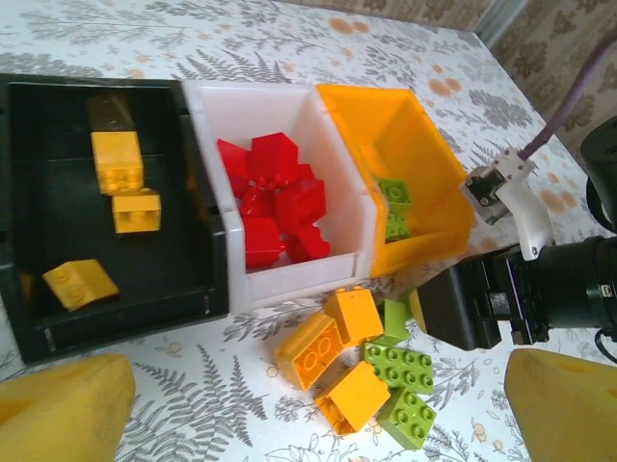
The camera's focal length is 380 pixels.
Standing equally far from each, which of the red plastic toy brick at column 301, row 202 or the white bin at column 236, row 113 would call for the shorter focal length to fill the shot?

The white bin

Which of the orange lego at column 309, row 350 or the red plastic toy brick at column 301, row 202 leaves more empty space between itself and the bottom of the image?

The red plastic toy brick

